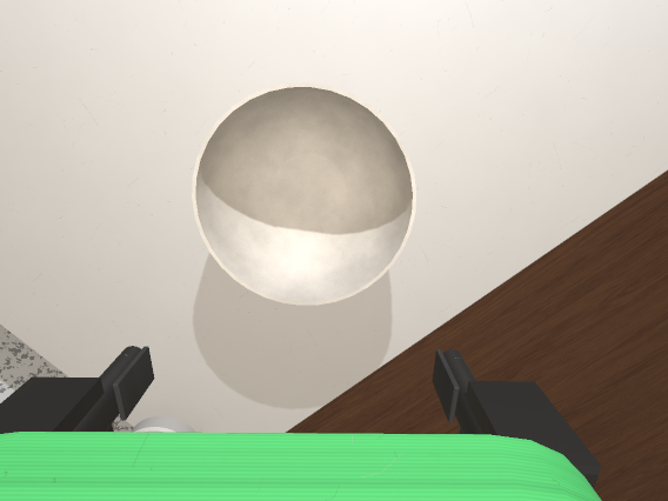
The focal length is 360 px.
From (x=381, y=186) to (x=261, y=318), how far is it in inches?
7.65

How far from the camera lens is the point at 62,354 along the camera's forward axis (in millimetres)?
411

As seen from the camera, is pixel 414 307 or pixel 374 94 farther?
pixel 414 307

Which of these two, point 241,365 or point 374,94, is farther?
point 241,365

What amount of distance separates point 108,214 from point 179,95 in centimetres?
13.8

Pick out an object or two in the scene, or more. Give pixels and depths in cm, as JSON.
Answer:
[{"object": "bowl", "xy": [304, 193], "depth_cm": 35.1}]

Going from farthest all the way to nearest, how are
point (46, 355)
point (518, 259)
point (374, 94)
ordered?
point (46, 355) → point (518, 259) → point (374, 94)

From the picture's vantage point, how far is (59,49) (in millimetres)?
314

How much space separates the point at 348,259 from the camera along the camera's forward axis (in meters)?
0.346

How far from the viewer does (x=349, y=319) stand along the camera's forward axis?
1.313 feet

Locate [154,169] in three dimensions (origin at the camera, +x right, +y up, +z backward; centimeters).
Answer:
(-17.2, 7.7, -34.7)

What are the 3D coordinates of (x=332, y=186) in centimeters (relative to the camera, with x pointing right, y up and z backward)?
(-0.2, 6.2, -35.0)

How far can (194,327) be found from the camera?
40.2 cm

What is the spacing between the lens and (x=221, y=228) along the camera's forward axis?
1.046 feet

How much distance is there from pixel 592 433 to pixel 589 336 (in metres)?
0.501

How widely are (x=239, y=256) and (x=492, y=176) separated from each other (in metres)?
0.253

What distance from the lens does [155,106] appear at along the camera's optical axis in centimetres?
32.9

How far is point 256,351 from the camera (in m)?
0.412
